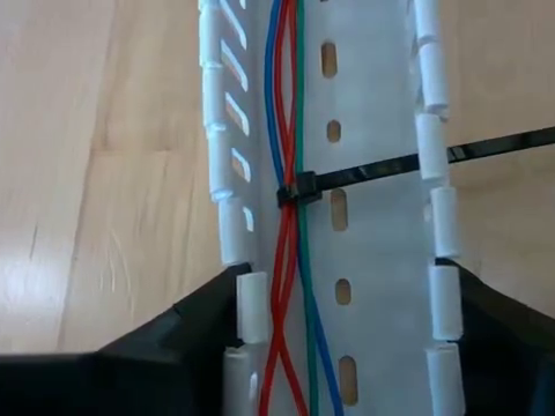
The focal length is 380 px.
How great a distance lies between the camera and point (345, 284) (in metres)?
0.113

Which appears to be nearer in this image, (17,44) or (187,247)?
(187,247)

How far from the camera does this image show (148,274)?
0.124m

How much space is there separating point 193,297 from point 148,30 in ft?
0.332

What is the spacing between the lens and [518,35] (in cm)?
10.4

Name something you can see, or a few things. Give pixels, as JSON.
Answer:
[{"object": "white slotted cable tray", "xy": [331, 220]}, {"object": "black zip tie", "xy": [300, 193]}, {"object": "cables", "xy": [291, 138]}]

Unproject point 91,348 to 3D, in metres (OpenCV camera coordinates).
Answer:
(-0.061, 0.046, 0.126)

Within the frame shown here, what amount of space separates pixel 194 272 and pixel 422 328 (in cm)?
7.2

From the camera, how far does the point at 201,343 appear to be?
0.209 ft

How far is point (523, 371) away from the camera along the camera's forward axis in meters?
0.060

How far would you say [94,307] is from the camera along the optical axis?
0.128 metres

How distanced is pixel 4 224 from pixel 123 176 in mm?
49

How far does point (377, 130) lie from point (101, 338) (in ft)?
0.369

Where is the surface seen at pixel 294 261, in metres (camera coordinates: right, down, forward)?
(0.005, 0.017, 0.116)

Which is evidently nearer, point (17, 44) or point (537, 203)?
point (537, 203)

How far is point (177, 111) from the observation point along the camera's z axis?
0.129m

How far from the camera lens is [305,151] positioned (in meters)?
0.121

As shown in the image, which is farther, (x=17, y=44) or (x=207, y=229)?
(x=17, y=44)
